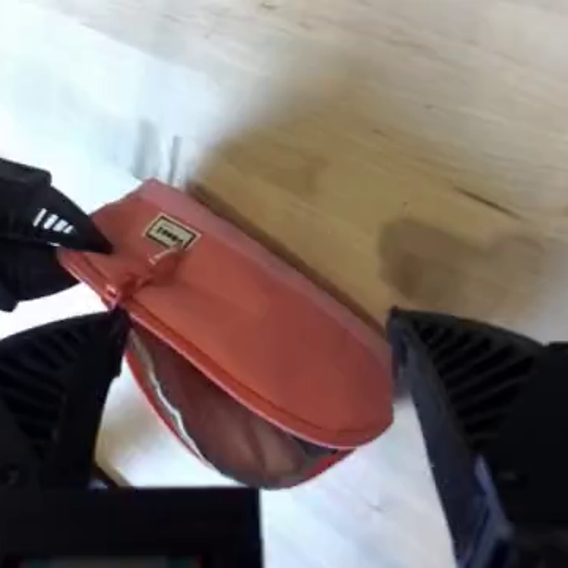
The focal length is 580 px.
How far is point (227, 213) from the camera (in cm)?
40.7
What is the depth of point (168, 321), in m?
0.326
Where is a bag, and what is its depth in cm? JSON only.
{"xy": [257, 362], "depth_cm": 31.0}
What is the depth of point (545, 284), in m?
0.296
